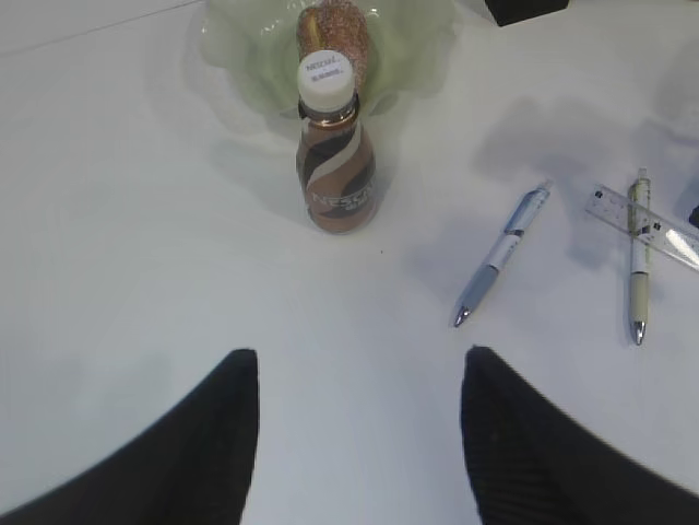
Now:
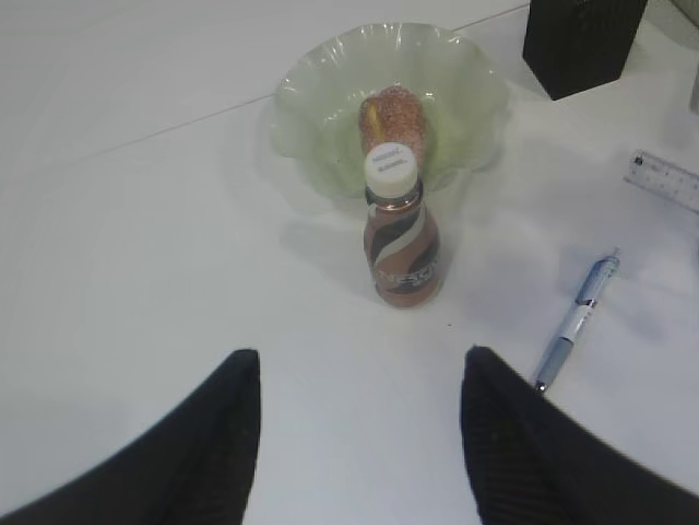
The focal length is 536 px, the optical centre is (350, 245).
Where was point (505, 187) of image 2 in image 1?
[445, 114]
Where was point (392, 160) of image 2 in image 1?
[327, 69]
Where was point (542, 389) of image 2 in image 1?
[467, 316]
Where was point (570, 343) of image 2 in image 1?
[496, 271]
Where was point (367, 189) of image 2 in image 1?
[300, 102]
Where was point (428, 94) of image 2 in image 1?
[373, 10]
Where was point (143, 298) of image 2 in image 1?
[56, 214]
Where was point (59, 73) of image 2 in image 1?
out of view
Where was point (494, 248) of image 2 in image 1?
[430, 176]
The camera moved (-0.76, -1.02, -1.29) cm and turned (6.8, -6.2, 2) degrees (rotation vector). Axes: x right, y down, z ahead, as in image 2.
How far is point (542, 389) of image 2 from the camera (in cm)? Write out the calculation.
In image 1: (467, 316)
Lens distortion: small
Without the rotation = (467, 316) rotated by (-6.8, 6.2, -2) degrees = (537, 380)
Disparity in y = 380 − 389 = -9 px, too small to triangulate
Depth ≈ 39.2 cm
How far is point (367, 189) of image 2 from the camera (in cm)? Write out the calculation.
In image 1: (300, 102)
Lens distortion: small
Without the rotation = (300, 102) rotated by (-6.8, 6.2, -2) degrees = (355, 170)
Disparity in y = 170 − 189 = -19 px
Pixels from centre = 170 − 245 = -75 px
Depth = (focal length × move down − pixels from centre × move ahead) / disparity = (536 × (-1.02) − (-75) × (-1.29)) / (-19) = (-546.72 − 96.75) / (-19) = -643.47 / (-19) = 33.9 cm
